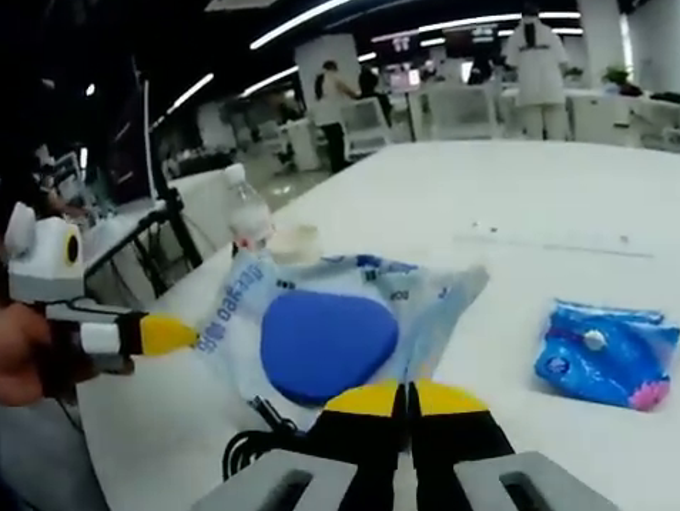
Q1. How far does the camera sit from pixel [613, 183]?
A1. 398 millimetres.

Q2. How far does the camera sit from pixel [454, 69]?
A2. 2735 millimetres.

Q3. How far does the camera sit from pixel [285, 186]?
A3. 3778 millimetres.

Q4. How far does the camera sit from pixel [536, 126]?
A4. 2106 millimetres.

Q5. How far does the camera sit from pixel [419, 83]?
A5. 3057 millimetres.

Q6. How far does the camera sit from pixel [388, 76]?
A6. 3128 millimetres.

